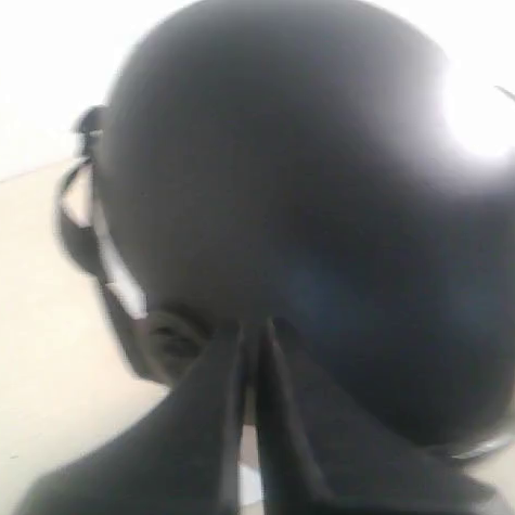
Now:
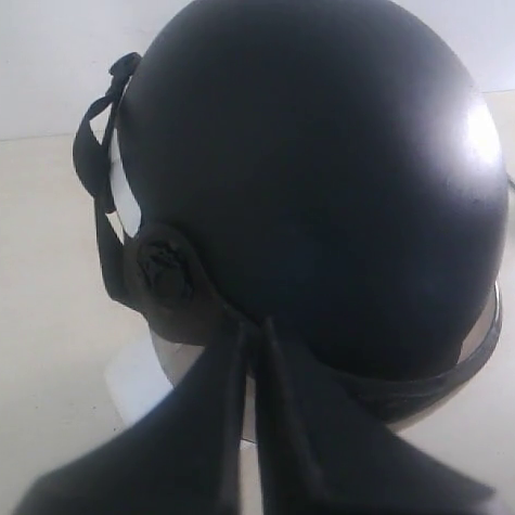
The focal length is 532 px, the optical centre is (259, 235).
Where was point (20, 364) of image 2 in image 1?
[67, 410]
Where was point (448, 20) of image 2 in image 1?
out of view
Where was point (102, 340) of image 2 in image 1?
hidden
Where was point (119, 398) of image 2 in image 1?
hidden
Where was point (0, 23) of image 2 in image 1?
out of view
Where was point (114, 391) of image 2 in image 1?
hidden
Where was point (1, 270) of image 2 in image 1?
[32, 316]
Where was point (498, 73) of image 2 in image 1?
out of view
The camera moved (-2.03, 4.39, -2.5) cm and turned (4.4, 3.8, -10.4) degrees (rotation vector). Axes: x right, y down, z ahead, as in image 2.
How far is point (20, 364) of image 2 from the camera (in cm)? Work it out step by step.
Same point in image 1: (67, 410)
Lens distortion: small
Corrected for the turn = (67, 410) rotated by (-4.4, -3.8, 10.4) degrees = (-14, 419)
Disparity in y = 419 - 364 = 55 px
Pixels from centre = 419 - 235 = 184 px
Depth = (focal length * move down - pixels from centre * move ahead) / disparity = (532 * 4.39 - 184 * (-2.5)) / 55 = (2335.48 - (-460)) / 55 = 2795.48 / 55 = 50.8 cm
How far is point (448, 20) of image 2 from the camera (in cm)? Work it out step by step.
Same point in image 1: out of view, so can't triangulate
Depth by eye ~ 92.5 cm
